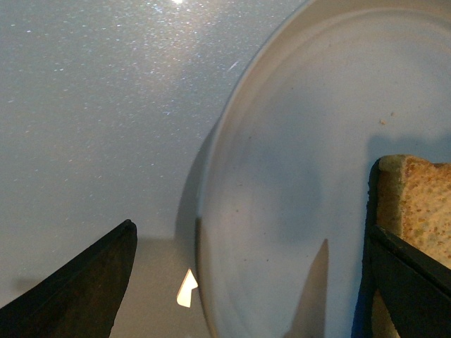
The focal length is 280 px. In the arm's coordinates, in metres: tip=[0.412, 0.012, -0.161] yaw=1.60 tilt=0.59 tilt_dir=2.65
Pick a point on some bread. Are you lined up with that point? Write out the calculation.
Bread: pixel (423, 204)
Where the gripper would land: (237, 225)
Gap right in the picture ≈ 0.071 m
Gap up in the picture ≈ 0.010 m
Picture right, in the arm's axes = (cos(yaw), sin(yaw)) = (cos(1.60), sin(1.60)) = (-0.029, 1.000)
Picture up, in the arm's axes = (-sin(yaw), cos(yaw)) = (-1.000, -0.029)
Move = gap right × picture right + gap up × picture up = 0.071 × (-0.029, 1.000) + 0.010 × (-1.000, -0.029) = (-0.012, 0.071) m
New position = tip + move = (0.412, 0.012) + (-0.012, 0.071) = (0.400, 0.083) m
Distance to move = √((-0.012)² + 0.071²) = 0.072 m
Lined up (within 0.02 m)? 0.072 ≥ 0.02, so no
